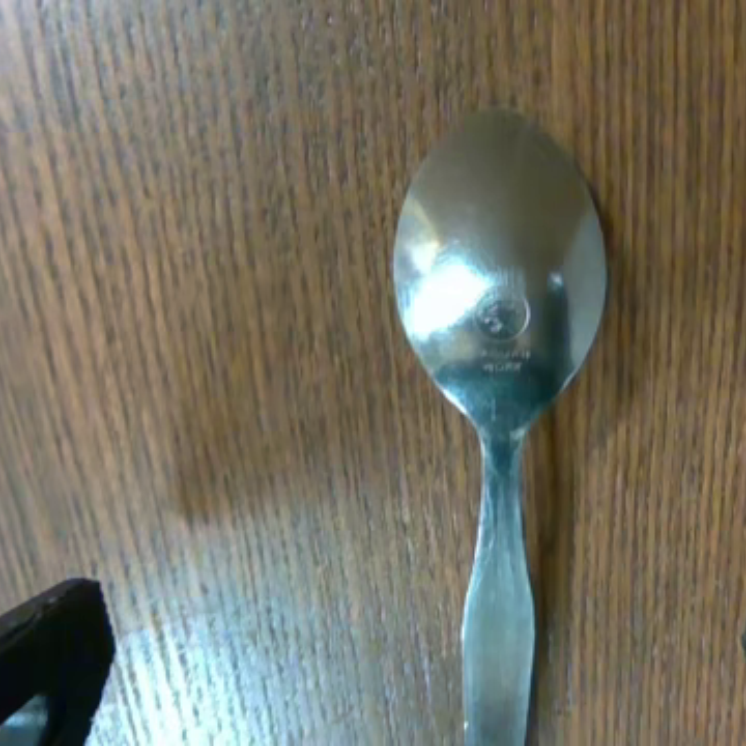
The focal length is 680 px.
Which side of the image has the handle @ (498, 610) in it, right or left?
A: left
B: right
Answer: B
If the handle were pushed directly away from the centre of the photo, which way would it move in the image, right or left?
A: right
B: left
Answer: A
